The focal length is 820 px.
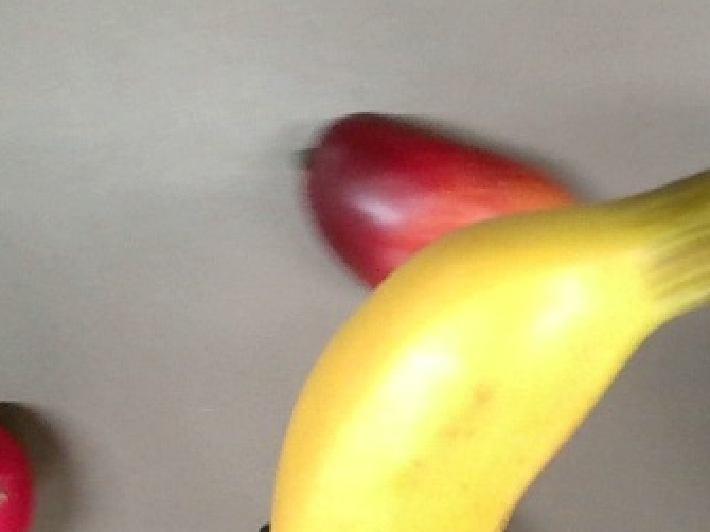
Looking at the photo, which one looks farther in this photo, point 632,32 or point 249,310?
point 249,310

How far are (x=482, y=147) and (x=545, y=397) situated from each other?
0.740ft

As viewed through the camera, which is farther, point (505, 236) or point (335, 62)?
point (335, 62)

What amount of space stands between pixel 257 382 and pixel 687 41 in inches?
8.84

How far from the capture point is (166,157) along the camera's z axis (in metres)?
0.350

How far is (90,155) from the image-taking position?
14.00 inches

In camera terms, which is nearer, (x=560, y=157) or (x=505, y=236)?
(x=505, y=236)

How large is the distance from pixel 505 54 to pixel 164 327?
18.4 centimetres

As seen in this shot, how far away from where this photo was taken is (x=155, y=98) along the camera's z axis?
13.66 inches

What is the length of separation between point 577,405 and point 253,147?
0.812 ft

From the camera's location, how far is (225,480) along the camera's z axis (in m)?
0.370

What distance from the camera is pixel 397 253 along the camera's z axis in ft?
0.939

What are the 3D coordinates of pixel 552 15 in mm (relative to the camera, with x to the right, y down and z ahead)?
(77, -97, 315)

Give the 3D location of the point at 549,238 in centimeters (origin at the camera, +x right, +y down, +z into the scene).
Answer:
(2.8, -0.4, 11.5)

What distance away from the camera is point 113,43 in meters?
0.346

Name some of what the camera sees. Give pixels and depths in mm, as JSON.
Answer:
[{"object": "banana", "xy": [469, 412], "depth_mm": 112}]

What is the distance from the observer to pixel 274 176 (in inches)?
13.54

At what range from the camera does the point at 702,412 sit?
330 millimetres
